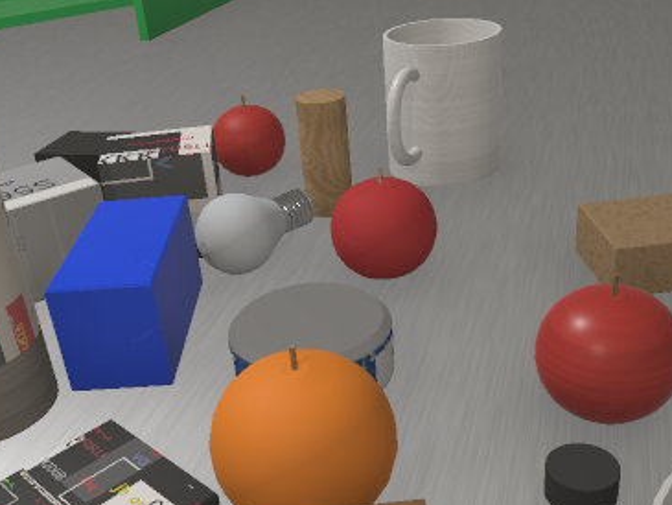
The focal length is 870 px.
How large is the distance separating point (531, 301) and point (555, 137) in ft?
0.943

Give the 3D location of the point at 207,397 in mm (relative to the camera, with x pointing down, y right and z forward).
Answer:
(76, -67, 448)

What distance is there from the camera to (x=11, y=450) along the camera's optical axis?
1.379 ft

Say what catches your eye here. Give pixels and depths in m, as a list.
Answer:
- cylinder [324, 148]: 0.620 m
- cap [582, 480]: 0.348 m

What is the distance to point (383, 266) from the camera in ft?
1.712

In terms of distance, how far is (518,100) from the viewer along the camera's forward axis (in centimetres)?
85.9

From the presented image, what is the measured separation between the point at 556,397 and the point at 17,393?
262 millimetres

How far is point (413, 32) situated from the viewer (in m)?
0.709

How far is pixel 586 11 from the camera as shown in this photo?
117.7 centimetres

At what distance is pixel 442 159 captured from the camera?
670mm

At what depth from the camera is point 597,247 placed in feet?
1.709

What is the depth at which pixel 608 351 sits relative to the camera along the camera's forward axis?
14.55 inches

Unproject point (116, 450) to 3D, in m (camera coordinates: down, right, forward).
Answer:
(0.086, -0.096, 0.372)
